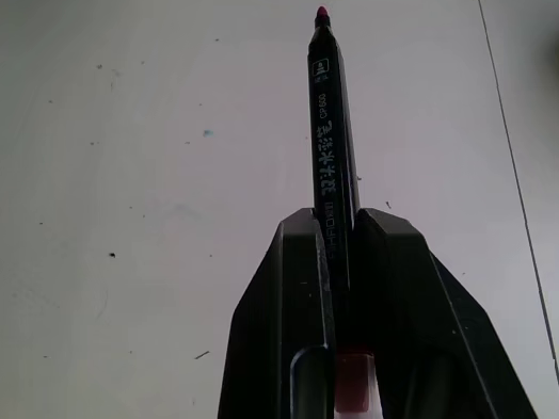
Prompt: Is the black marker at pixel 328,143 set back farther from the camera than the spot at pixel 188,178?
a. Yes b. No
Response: b

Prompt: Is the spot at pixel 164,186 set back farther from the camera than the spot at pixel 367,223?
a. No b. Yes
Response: b

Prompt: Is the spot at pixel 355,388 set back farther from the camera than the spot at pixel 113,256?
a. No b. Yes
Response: a

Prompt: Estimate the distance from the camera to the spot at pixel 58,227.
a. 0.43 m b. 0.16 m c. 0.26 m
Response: b

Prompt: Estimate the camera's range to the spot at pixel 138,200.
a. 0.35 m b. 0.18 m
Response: b

